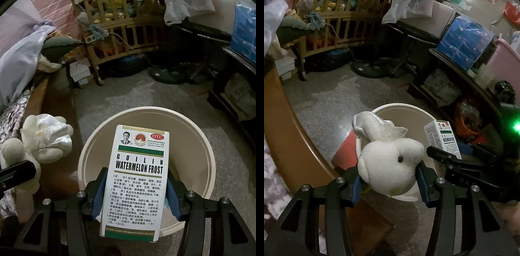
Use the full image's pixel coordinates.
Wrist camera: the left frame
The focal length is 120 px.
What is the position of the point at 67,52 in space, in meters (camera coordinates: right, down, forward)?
(-0.258, -0.327, 0.397)

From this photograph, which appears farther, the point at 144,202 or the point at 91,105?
the point at 91,105

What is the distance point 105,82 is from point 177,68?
0.661 metres

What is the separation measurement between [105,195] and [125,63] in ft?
3.404

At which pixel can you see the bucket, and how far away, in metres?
(201,135), 0.208 metres

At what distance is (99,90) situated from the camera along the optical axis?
3.200ft

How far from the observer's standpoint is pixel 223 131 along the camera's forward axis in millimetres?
573

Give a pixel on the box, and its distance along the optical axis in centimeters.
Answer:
(136, 183), 8.8 centimeters

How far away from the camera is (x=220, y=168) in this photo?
0.465 metres

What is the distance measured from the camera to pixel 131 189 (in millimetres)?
86

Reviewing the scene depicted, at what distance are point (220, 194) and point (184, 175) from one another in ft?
1.092

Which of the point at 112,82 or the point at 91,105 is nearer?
the point at 91,105

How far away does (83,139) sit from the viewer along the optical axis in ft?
2.339

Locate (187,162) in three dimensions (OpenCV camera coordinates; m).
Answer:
(0.158, 0.089, 0.288)

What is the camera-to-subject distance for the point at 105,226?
0.234 ft

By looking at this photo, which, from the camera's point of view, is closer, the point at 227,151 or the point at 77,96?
the point at 227,151

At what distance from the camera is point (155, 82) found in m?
0.925

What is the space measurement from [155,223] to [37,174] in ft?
0.386

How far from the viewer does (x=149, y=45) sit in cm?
87.6
